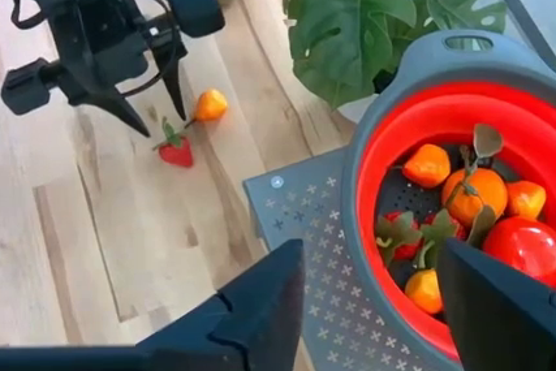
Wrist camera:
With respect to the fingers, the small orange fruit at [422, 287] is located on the right.
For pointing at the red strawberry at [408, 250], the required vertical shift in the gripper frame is down.
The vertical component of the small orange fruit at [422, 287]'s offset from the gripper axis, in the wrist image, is 9.6cm down.
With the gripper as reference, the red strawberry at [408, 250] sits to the right.
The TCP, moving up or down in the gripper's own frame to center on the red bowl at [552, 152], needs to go 2.6cm down.
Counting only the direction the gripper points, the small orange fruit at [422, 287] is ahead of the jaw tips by 13.4cm.
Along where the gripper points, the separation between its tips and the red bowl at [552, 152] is 19.6cm.
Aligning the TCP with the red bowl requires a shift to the right.
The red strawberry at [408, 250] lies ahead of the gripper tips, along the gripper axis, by 15.0cm.
